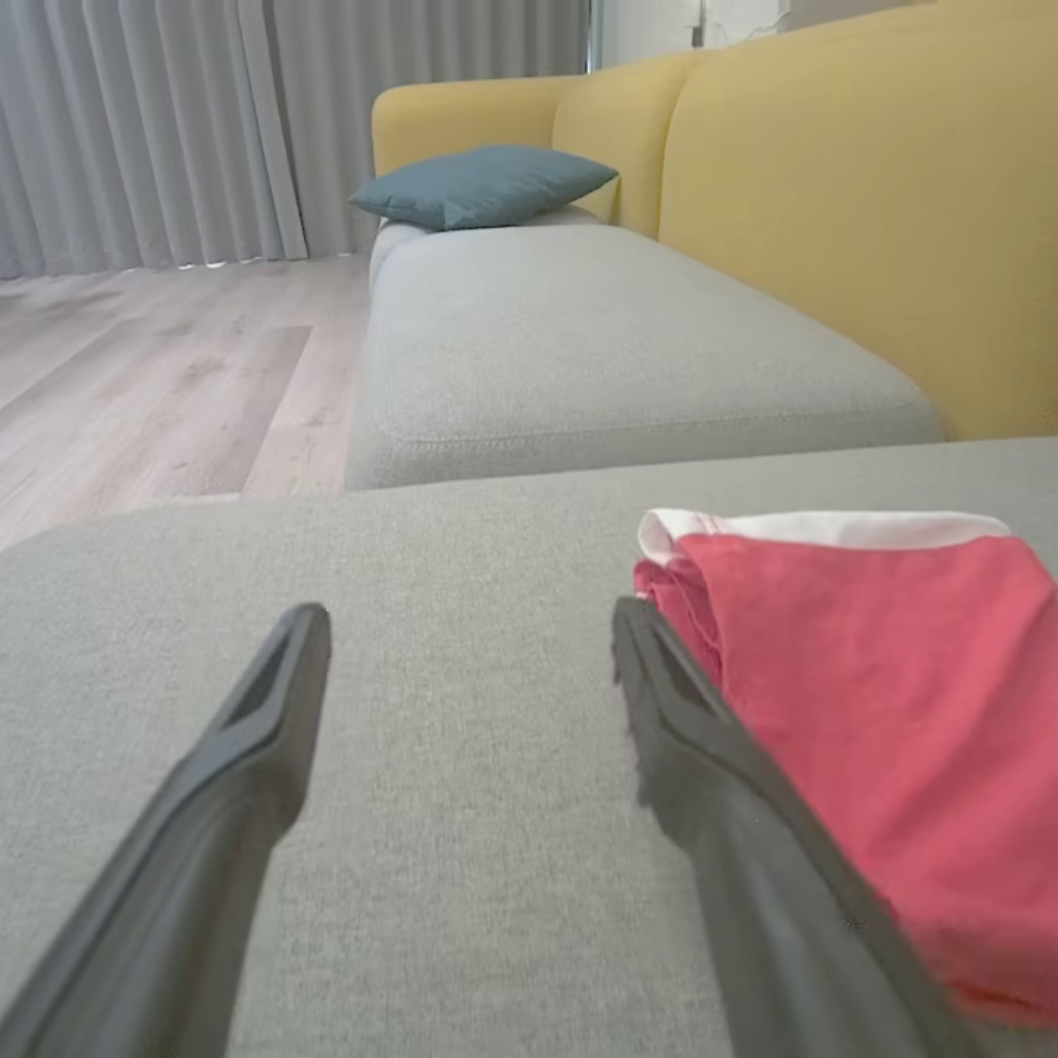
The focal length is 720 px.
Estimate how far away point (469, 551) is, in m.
0.381
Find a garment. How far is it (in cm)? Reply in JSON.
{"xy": [986, 751], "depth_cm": 19.0}
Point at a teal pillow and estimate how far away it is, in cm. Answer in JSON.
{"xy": [497, 185], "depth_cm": 157.9}
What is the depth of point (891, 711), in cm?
20.0
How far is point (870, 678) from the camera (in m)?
0.207
